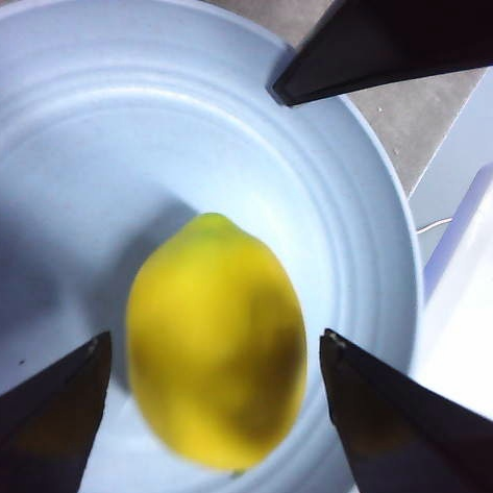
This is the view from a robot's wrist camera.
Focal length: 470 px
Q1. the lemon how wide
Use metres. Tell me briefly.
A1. Just about 0.06 metres.

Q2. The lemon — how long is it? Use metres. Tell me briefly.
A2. About 0.08 metres, I think.

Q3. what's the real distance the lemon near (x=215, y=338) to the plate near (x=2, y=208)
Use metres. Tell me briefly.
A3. 0.11 metres or so.

